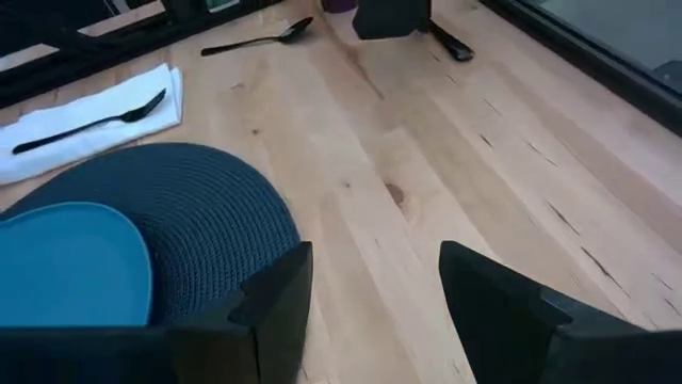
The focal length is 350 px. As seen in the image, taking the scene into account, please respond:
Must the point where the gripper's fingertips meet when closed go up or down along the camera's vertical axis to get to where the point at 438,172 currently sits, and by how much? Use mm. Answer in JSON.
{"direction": "up", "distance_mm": 37}

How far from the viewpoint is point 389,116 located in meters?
0.348

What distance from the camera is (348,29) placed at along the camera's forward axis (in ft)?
1.503

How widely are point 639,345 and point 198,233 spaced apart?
0.310 metres

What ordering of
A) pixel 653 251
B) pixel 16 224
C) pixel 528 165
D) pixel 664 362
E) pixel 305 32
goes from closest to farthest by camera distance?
pixel 664 362, pixel 653 251, pixel 528 165, pixel 16 224, pixel 305 32

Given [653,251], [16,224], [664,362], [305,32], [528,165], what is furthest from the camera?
[305,32]

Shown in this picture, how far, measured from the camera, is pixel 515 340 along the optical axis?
0.220 ft

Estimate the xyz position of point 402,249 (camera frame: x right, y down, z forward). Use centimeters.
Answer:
(4.6, 4.2, 26.4)

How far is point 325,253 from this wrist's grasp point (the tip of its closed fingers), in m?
0.168

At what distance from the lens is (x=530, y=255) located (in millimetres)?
242

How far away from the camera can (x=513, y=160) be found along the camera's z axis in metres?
0.291

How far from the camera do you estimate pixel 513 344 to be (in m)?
0.068

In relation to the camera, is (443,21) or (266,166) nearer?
(266,166)

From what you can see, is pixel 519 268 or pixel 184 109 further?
pixel 184 109

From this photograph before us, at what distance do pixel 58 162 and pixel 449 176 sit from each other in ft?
1.438

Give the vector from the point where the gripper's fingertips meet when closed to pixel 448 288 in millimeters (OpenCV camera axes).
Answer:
(19, 8, -12)

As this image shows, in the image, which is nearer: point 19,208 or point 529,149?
point 529,149

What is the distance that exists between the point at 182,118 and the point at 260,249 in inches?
8.81

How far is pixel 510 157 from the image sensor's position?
0.293m

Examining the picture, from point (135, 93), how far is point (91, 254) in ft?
0.784

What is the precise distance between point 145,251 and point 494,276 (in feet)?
0.932

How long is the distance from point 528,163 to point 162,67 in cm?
46.5

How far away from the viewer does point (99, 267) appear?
0.299 m

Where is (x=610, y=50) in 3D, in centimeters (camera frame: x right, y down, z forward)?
(25.0, -13.4, 31.9)

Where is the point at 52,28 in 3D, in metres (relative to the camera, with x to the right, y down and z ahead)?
(-0.406, -0.232, 0.479)

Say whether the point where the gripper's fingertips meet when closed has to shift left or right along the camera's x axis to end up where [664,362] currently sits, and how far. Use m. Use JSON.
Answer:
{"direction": "right", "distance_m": 0.027}

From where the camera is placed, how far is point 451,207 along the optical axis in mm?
276
